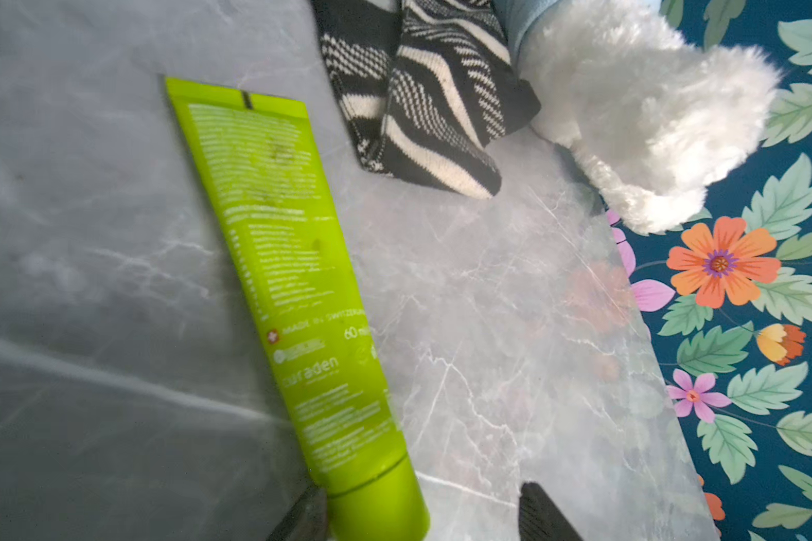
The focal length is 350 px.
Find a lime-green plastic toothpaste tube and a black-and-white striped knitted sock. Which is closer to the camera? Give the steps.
Lime-green plastic toothpaste tube: at (284, 292), depth ≈ 10.0 cm
Black-and-white striped knitted sock: at (433, 118), depth ≈ 17.5 cm
Depths: 10.0 < 17.5
Answer: lime-green plastic toothpaste tube
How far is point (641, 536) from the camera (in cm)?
24.7
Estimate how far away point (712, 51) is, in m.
0.160
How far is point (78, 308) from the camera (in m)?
0.085
